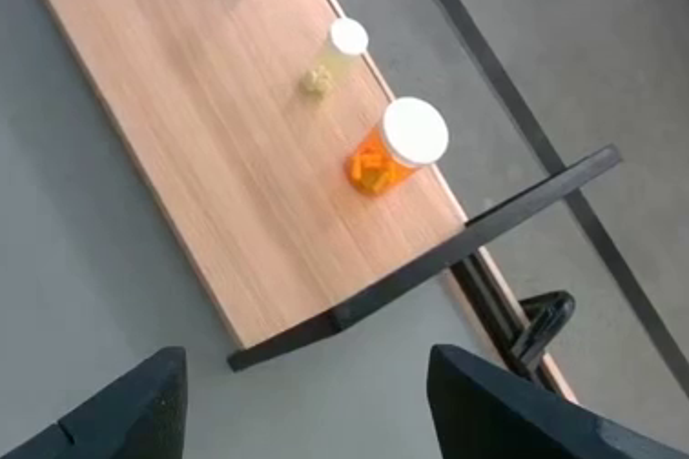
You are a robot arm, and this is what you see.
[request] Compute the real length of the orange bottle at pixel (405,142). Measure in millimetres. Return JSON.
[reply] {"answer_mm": 72}
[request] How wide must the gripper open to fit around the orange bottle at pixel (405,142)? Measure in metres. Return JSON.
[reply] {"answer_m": 0.041}
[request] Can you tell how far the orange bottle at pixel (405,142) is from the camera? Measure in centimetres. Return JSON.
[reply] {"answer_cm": 36.2}
